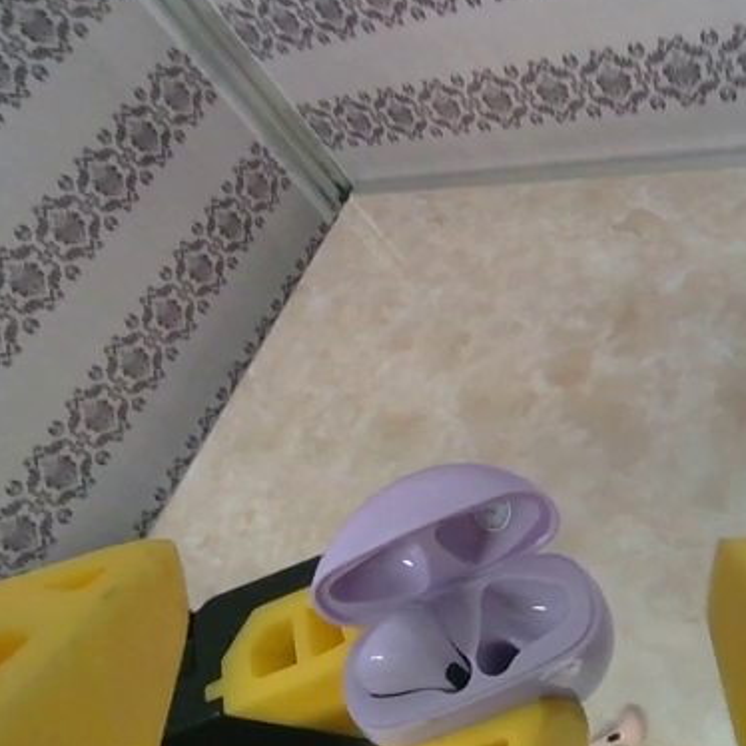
Q: Not the length, the width: how wide is the earbud at (409, 657)?
A: 1.6 cm
Q: Let me check the distance from the purple case at (485, 623) to the earbud at (409, 657).
A: 1.5 cm
Q: what depth is the earbud at (409, 657) at
A) 9.6 cm B) 13.8 cm
A: B
Q: What distance is the purple case from the camera at?
A) 13.8 cm B) 26.0 cm C) 7.4 cm
A: A
